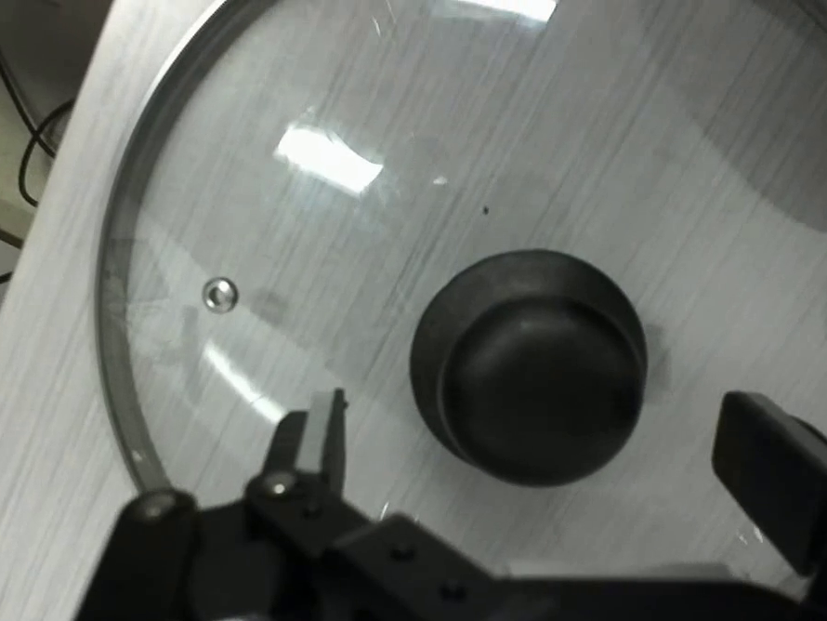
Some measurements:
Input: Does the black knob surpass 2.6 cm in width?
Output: yes
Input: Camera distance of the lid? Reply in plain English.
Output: Roughly 19.7 cm from the viewpoint.
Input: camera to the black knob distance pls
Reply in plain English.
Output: 14.8 cm, roughly.
